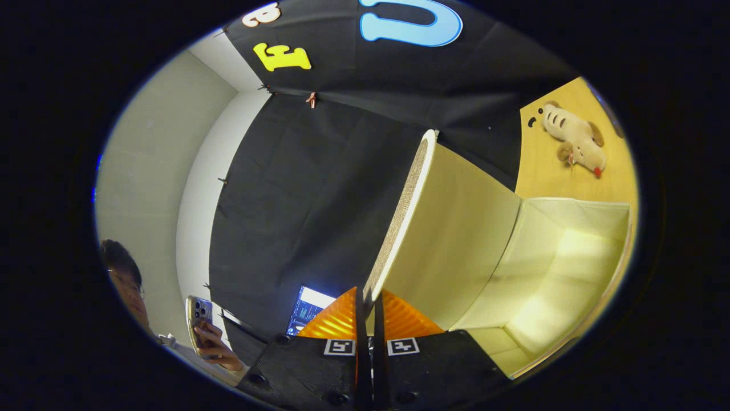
- point column 478, row 161 camera range: 86.7 cm
- estimated depth of point column 348, row 132: 97.9 cm
- camera-to-point column 251, row 273 distance: 95.1 cm
- point column 372, row 194 depth: 94.1 cm
- point column 410, row 92 z distance from camera: 73.5 cm
- estimated depth of point column 464, row 89: 56.3 cm
- point column 216, row 224 z distance from camera: 99.8 cm
